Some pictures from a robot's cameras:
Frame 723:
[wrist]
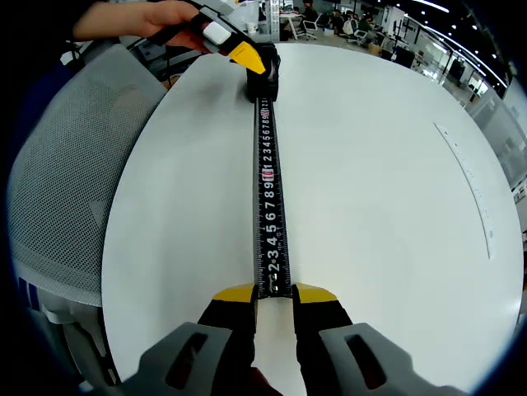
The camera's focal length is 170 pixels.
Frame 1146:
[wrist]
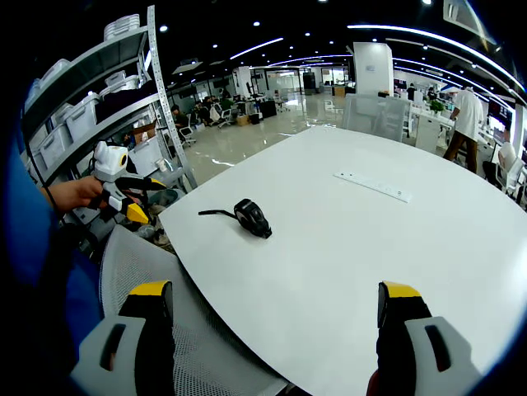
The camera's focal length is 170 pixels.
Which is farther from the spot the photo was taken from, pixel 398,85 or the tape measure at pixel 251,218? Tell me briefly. Farther: pixel 398,85
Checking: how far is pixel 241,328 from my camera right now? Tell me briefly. 27.1 cm, roughly.
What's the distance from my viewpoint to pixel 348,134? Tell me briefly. 94.3 cm, roughly.
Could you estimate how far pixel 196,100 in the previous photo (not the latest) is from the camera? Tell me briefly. Roughly 25.0 cm.
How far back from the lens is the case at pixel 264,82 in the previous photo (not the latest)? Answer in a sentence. It's 19.7 cm away.
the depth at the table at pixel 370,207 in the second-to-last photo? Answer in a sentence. Its depth is about 15.2 cm.
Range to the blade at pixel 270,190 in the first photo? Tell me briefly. Roughly 14.4 cm.
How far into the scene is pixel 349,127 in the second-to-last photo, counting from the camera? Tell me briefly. Maybe 20.0 cm.
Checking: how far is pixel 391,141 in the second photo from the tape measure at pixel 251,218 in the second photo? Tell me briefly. Close to 95.5 cm.
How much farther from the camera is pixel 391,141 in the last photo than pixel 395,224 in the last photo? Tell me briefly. About 42.6 cm.
